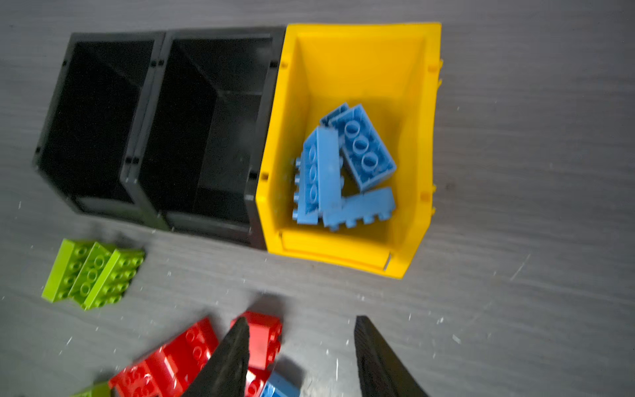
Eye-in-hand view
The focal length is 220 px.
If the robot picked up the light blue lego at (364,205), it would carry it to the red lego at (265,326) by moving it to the left in the frame.
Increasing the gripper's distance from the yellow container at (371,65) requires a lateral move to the left.
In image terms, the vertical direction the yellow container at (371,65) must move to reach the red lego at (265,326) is down.
